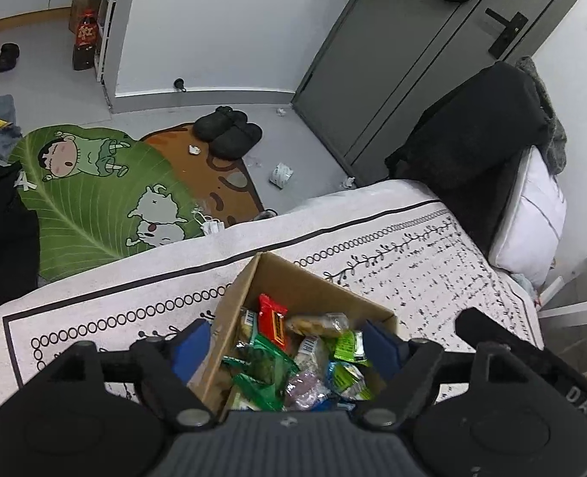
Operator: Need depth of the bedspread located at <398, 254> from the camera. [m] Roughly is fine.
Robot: Approximately 0.47 m.
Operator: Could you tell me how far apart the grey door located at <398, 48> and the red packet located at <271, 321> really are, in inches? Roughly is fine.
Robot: Approximately 47 in.
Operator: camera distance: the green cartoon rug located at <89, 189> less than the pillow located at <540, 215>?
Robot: No.
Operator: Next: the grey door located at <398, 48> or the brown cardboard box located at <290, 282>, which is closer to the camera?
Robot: The brown cardboard box.
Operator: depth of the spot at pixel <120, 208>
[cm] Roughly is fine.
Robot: Approximately 79 cm.
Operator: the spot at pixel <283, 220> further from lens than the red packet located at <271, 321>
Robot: Yes.
